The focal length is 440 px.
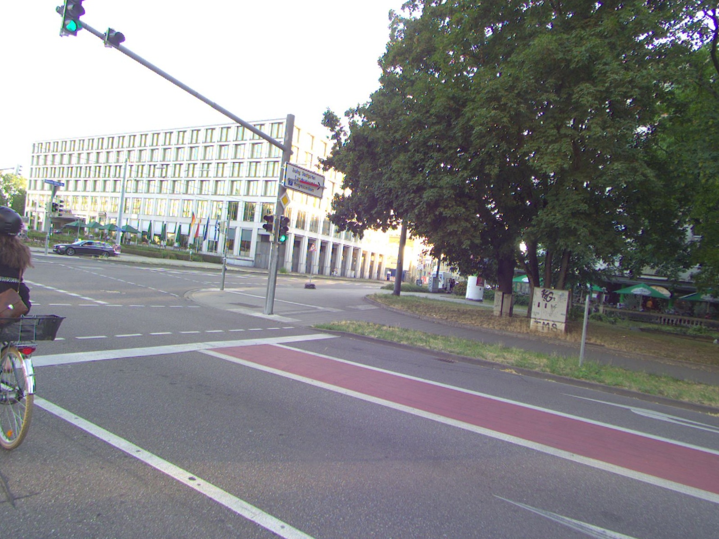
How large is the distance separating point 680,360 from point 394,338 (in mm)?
8475

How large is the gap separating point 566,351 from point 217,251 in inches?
2697

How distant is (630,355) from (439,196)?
7410mm

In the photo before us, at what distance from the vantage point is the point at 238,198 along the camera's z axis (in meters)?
72.6

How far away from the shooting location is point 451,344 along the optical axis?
12173 mm

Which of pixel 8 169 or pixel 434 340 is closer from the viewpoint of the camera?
pixel 434 340

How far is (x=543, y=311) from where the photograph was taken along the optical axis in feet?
52.3

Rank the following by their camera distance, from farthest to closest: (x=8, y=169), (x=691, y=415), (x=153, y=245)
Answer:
(x=153, y=245) → (x=8, y=169) → (x=691, y=415)

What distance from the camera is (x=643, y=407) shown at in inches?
311

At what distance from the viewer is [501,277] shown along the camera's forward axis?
21688 mm

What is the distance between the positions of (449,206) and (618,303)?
3855cm

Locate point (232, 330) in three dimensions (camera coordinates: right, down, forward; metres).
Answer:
(-2.99, 1.39, 10.31)

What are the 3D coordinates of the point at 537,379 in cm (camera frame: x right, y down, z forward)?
(372, 222, 934)

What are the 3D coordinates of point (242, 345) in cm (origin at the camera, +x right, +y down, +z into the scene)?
(-230, 143, 862)

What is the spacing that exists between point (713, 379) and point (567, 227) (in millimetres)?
5093

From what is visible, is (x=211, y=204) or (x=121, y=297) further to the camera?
(x=211, y=204)

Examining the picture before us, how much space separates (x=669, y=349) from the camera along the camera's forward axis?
1470cm

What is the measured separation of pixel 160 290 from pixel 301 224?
186 feet

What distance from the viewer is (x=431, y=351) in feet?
35.3

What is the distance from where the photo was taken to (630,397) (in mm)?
8687

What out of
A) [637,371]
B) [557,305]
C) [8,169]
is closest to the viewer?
[637,371]

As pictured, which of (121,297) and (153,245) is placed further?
(153,245)

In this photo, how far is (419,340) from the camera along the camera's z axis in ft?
39.5
